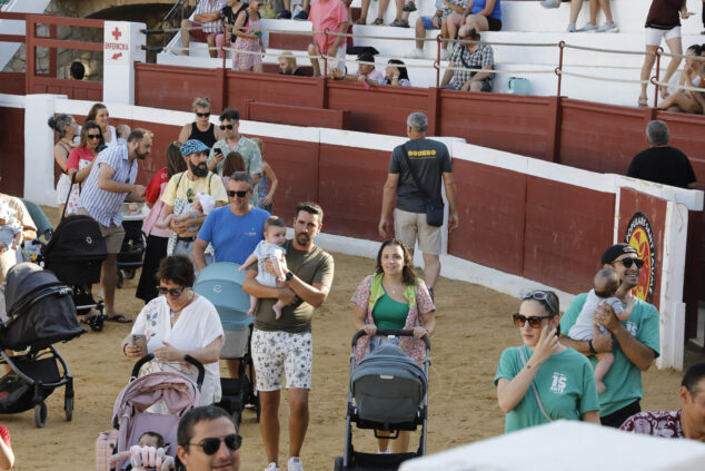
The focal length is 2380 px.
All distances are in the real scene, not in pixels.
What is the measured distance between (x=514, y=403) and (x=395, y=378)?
8.11 ft

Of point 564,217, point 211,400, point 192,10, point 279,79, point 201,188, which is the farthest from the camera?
point 192,10

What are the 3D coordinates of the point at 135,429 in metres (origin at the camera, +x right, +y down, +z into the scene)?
(-1.09, 0.97, 11.98)

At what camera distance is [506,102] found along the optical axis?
2783 cm

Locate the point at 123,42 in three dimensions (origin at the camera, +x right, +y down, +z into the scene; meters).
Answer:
(-3.57, -3.01, 37.26)

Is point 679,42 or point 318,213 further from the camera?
point 679,42

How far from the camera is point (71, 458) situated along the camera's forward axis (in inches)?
591

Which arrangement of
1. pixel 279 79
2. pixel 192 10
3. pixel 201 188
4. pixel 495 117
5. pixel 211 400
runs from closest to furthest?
pixel 211 400 → pixel 201 188 → pixel 495 117 → pixel 279 79 → pixel 192 10

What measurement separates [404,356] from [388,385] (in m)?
0.36

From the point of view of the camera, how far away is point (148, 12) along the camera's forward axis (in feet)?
166

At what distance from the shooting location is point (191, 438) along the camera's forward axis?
922 centimetres

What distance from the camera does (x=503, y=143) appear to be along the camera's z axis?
91.8 ft

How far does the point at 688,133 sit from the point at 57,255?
19.7 feet

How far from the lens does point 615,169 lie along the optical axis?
80.2ft

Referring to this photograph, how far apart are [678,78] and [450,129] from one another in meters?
3.77

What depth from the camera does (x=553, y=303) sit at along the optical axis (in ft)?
31.7

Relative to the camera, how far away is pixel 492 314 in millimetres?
23424

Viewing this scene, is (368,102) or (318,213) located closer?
(318,213)

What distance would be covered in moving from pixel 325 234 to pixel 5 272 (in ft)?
45.1

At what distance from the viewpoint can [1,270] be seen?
681 inches

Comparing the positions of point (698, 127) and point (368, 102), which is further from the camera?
point (368, 102)

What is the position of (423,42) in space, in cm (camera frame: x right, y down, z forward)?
(101, -275, 3404)

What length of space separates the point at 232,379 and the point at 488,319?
8.03 metres
